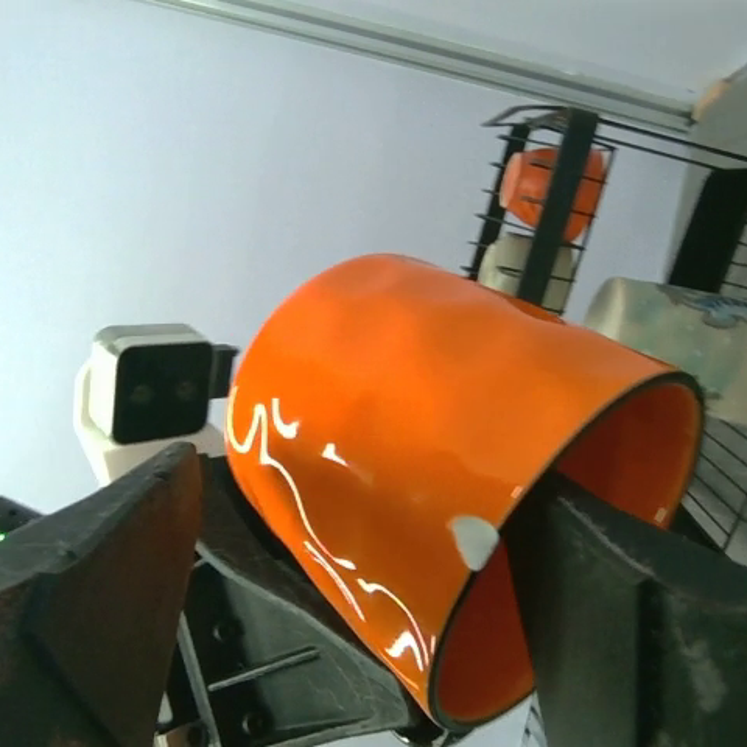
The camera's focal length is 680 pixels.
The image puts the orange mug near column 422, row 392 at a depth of 12.8 centimeters.
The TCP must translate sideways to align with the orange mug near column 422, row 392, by 1.4 centimeters right.
